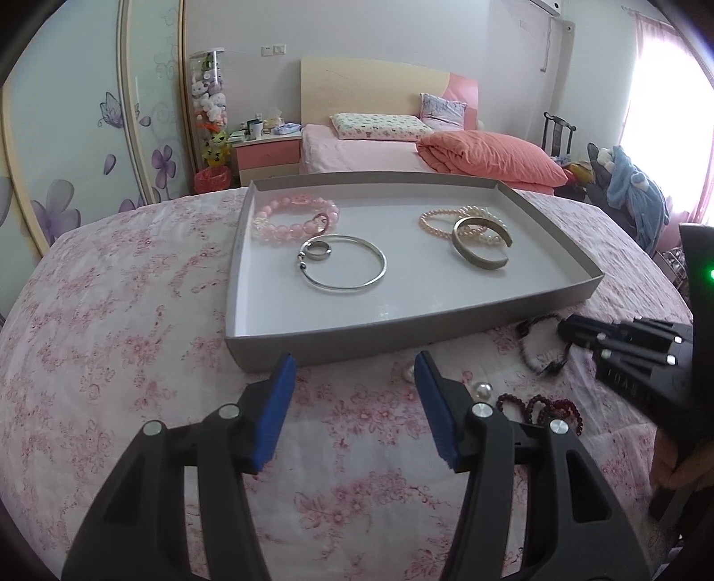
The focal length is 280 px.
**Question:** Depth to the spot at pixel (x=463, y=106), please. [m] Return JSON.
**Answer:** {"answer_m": 1.785}

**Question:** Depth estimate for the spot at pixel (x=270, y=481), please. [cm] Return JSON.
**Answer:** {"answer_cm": 10.6}

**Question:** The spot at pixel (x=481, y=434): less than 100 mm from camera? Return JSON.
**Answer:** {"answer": true}

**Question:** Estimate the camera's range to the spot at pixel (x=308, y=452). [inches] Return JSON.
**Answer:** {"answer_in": 4.7}

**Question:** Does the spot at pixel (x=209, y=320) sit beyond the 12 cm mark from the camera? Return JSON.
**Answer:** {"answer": true}

